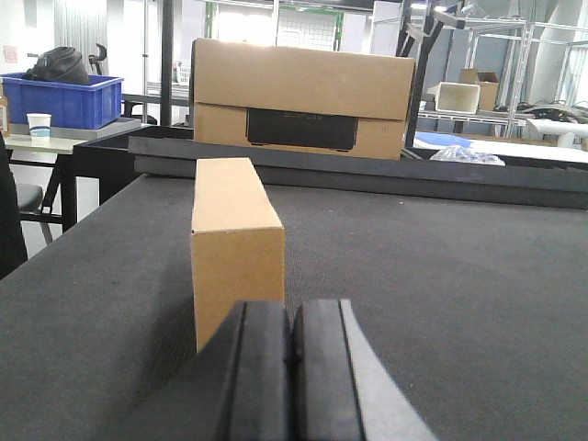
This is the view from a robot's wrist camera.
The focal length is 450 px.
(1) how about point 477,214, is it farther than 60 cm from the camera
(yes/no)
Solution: yes
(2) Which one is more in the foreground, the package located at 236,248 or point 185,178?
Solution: the package located at 236,248
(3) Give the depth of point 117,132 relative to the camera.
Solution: 178.5 cm
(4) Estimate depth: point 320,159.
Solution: 99.0 cm
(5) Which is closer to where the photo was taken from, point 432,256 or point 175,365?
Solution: point 175,365
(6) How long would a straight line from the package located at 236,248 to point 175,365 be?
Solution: 16.4 cm
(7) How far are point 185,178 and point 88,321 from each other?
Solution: 59.1 cm
